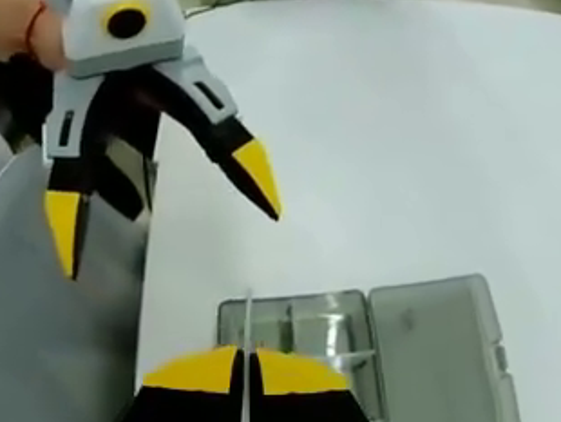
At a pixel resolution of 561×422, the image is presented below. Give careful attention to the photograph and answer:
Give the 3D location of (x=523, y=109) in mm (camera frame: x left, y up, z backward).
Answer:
(-371, 142, -481)

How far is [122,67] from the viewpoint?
0.21 metres

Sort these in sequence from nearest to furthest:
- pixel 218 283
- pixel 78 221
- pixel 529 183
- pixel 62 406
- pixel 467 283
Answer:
pixel 78 221 < pixel 62 406 < pixel 467 283 < pixel 218 283 < pixel 529 183

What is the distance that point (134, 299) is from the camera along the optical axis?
36.0cm

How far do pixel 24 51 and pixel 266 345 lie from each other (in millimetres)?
315

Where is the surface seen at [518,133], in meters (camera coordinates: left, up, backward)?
(-0.332, 0.099, -0.451)

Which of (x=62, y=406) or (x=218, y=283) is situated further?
(x=218, y=283)

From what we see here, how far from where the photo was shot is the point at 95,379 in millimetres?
287

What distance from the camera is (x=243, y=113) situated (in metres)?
0.48

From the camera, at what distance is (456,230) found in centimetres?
37.0

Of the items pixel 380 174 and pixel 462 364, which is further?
pixel 380 174

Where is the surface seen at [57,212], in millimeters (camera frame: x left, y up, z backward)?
(119, -3, -181)

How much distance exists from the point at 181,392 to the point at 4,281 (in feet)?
0.79

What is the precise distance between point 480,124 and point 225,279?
15.16 inches

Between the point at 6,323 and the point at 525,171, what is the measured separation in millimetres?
562

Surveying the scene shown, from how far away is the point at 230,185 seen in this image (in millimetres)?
410

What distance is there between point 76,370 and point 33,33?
27.9cm

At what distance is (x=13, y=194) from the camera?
0.806 feet

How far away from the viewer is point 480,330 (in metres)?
0.28

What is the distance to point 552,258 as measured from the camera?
1.124ft

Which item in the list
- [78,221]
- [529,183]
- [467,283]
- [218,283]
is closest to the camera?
[78,221]

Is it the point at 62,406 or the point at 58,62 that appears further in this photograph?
the point at 62,406

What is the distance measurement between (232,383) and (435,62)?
0.59 metres
